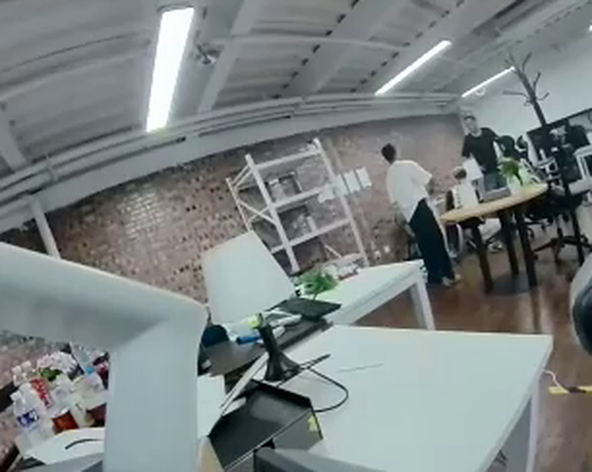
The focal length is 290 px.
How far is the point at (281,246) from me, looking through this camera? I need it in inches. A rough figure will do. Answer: The camera is 138 in from the point at (281,246).
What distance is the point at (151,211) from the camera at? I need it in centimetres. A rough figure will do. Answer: It's 302 cm away.
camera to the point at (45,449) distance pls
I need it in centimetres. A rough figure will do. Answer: The point at (45,449) sits about 27 cm away.
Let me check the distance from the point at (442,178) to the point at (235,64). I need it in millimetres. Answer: roughly 4808 mm
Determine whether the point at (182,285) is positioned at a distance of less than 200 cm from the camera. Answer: no
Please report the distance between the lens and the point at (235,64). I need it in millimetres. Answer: Roughly 3121 mm from the viewpoint.
